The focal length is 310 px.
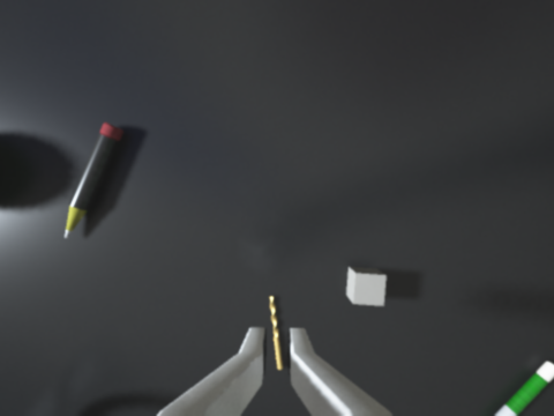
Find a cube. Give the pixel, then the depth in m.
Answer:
[366,286], 0.207 m

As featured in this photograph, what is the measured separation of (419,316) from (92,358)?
246 mm

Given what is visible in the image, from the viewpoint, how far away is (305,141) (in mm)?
227

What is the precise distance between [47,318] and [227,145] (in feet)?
0.605

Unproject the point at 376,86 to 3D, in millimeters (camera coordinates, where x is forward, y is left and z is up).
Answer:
(226, -74, 90)

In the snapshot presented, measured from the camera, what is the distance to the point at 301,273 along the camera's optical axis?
228mm

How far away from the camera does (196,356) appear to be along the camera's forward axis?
0.230 meters

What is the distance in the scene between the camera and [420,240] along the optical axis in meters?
0.227

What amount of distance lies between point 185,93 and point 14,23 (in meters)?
0.132

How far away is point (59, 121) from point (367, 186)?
9.10 inches

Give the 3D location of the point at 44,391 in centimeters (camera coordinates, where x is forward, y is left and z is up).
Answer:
(23.2, 17.2, -13.5)

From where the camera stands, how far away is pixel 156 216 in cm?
22.9

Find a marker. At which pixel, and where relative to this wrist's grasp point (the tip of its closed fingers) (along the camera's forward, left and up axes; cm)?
(92, 175), offset (8.2, 12.8, 8.1)

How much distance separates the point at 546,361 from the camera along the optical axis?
0.228 metres

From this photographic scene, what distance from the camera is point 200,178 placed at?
0.228 metres

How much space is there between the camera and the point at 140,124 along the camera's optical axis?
22.8 cm
